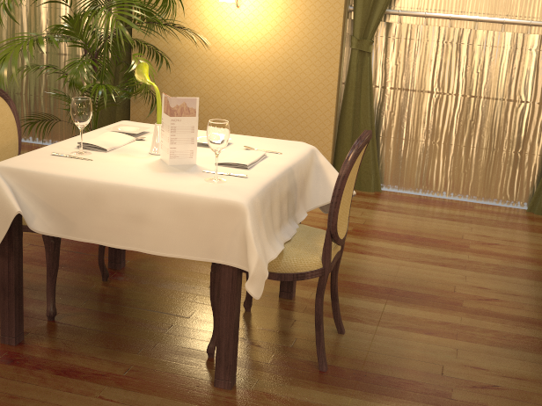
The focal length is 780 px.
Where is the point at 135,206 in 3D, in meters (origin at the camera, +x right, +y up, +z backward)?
(-0.49, -0.01, -2.81)

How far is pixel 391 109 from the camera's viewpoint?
580 cm

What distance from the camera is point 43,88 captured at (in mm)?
6569

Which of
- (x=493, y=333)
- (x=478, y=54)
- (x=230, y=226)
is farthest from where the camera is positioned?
(x=478, y=54)

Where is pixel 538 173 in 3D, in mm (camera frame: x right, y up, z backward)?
(1943, 214, -5623)

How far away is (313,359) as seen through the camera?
10.6ft

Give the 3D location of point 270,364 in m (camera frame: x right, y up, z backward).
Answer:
(0.00, -0.65, -3.17)

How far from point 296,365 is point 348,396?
0.96 ft

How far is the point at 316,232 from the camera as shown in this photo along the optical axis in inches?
129

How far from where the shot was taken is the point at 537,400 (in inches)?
119

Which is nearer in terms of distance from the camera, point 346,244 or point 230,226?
point 230,226

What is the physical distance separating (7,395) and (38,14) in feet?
14.2

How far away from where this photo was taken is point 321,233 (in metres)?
3.28

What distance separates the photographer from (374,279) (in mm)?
4148

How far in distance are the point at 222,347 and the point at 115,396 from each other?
419mm

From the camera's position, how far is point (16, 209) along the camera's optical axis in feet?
9.24

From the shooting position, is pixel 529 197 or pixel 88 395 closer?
pixel 88 395

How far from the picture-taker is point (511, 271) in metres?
4.38

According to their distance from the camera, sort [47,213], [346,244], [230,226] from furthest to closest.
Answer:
[346,244] > [47,213] > [230,226]

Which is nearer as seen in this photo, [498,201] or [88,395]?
[88,395]

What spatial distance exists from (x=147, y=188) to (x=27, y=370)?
2.84 feet

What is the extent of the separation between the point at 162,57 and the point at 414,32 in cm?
187

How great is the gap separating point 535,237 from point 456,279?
3.56 feet
